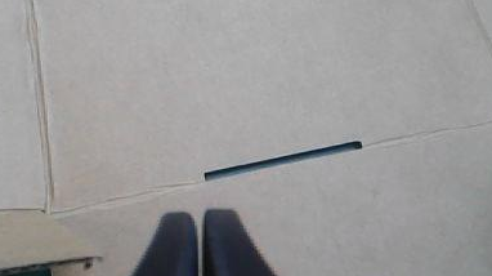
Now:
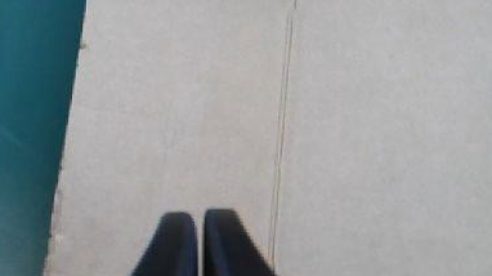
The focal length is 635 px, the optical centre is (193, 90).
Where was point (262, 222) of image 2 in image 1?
out of view
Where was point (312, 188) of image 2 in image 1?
out of view
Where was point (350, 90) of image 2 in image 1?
out of view
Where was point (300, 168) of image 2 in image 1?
out of view
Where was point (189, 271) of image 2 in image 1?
on the gripper
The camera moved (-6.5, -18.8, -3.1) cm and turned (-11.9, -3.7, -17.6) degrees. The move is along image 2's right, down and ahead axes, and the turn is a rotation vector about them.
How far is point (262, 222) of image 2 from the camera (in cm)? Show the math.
In image 1: out of view, so can't triangulate
Depth by eye ≈ 28.8 cm
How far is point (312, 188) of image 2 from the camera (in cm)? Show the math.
In image 1: out of view, so can't triangulate
Depth by eye ≈ 29.1 cm
